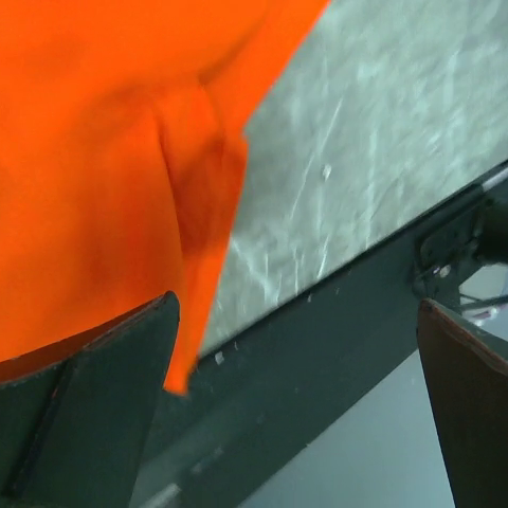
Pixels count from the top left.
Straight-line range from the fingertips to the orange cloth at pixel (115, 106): 14.9 cm.
